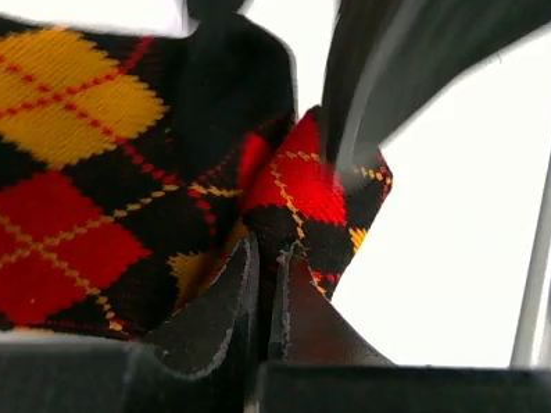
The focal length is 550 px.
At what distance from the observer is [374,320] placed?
0.204 meters

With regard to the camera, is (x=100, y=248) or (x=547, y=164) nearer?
(x=100, y=248)

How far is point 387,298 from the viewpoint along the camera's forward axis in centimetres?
21.0

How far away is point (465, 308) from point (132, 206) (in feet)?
0.525

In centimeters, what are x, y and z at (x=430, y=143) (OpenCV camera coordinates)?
(6.8, -2.7, 23.5)

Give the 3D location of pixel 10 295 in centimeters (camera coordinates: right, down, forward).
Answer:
(-6.1, 2.0, 12.7)

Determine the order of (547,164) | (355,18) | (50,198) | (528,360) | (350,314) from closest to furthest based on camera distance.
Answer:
(355,18) < (50,198) < (350,314) < (528,360) < (547,164)

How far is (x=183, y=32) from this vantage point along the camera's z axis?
0.169 m

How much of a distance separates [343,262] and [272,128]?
0.043m

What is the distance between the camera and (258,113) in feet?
0.507

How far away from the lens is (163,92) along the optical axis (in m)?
0.149

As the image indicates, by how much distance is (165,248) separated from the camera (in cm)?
14.3

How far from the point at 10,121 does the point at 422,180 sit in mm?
161

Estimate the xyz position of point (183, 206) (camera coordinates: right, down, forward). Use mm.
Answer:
(-24, 0, 146)

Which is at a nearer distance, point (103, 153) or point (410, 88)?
point (410, 88)

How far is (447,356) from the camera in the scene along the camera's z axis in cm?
22.7

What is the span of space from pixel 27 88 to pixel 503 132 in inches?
8.82

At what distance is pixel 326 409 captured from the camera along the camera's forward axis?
32 mm

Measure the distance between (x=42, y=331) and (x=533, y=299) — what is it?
233 millimetres

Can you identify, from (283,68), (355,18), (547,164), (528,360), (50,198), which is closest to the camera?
(355,18)

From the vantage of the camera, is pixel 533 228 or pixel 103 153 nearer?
pixel 103 153

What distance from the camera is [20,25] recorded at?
0.132 m

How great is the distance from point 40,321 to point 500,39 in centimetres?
11.7
